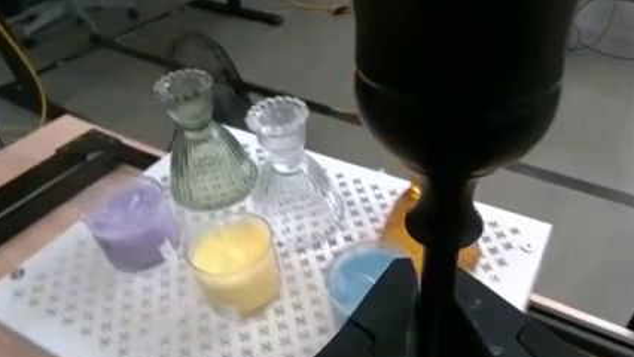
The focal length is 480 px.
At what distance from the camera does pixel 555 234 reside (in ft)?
5.237

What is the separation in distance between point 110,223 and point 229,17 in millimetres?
3147

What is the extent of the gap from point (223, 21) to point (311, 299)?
123.77 inches

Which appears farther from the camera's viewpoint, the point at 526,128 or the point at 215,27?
the point at 215,27

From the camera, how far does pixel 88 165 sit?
0.685 metres

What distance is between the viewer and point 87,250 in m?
0.367

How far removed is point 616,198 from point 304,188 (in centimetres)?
176.1

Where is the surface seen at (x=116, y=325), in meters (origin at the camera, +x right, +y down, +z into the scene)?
(-0.123, 0.092, 0.316)

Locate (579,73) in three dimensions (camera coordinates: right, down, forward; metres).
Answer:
(1.368, -0.550, 2.365)

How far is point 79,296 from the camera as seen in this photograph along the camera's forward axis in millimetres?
335

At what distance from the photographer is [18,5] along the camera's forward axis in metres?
3.277

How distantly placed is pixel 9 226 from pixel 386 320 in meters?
0.660

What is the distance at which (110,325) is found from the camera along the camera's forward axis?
0.316 metres

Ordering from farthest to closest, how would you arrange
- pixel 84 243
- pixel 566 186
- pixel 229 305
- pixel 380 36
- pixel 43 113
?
pixel 43 113 → pixel 566 186 → pixel 84 243 → pixel 229 305 → pixel 380 36

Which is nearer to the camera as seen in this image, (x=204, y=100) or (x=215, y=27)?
(x=204, y=100)

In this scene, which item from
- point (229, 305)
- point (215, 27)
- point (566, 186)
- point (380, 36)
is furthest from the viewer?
point (215, 27)

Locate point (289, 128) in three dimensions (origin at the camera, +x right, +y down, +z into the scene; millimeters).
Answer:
(-16, -30, 302)

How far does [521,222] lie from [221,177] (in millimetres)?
228

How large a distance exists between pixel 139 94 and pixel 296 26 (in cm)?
106.3

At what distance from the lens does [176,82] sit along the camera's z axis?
14.03 inches

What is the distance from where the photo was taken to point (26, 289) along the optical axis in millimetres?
344

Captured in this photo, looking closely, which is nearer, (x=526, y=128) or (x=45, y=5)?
(x=526, y=128)

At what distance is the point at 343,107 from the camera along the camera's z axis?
2355 millimetres
